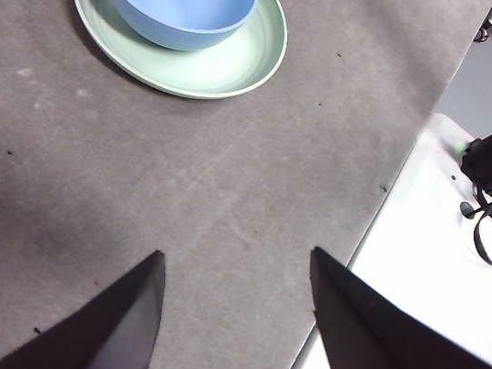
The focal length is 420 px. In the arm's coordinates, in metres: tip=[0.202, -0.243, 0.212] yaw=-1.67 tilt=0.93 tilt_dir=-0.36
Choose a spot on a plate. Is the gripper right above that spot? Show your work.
Plate: pixel (232, 61)
Spot straight below the gripper: (149, 342)
Error right in the picture ≈ 0.052 m
Error up in the picture ≈ 0.253 m
Picture right, in the arm's axes = (cos(yaw), sin(yaw)) = (cos(-1.67), sin(-1.67)) = (-0.099, -0.995)
Picture up, in the arm's axes = (-sin(yaw), cos(yaw)) = (0.995, -0.099)
Move = error right × picture right + error up × picture up = 0.052 × (-0.099, -0.995) + 0.253 × (0.995, -0.099) = (0.247, -0.077) m
Goal = tip + move = (0.202, -0.243) + (0.247, -0.077) = (0.449, -0.320) m
Length of the move = √(0.247² + (-0.077)²) = 0.259 m
Lined up (within 0.02 m)? 0.259 ≥ 0.02, so no
